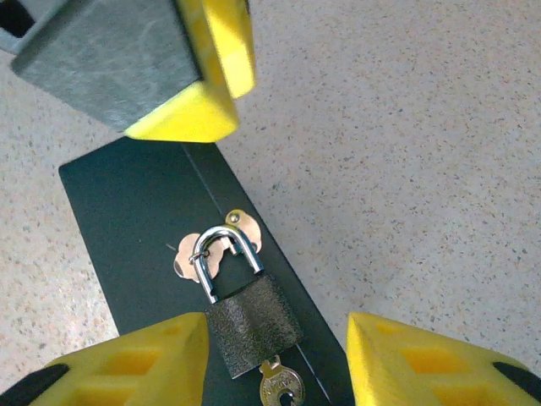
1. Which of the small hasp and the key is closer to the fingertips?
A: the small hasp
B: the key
B: the key
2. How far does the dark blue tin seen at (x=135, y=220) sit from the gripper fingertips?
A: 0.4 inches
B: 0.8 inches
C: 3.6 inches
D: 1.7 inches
C: 3.6 inches
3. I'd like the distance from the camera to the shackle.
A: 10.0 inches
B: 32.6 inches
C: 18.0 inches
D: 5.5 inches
D: 5.5 inches
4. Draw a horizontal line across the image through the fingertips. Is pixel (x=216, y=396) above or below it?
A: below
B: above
A: below
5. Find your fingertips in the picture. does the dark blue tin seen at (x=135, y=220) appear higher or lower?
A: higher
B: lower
A: higher
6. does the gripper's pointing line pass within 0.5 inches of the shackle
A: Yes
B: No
B: No
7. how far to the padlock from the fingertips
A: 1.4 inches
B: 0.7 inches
A: 1.4 inches
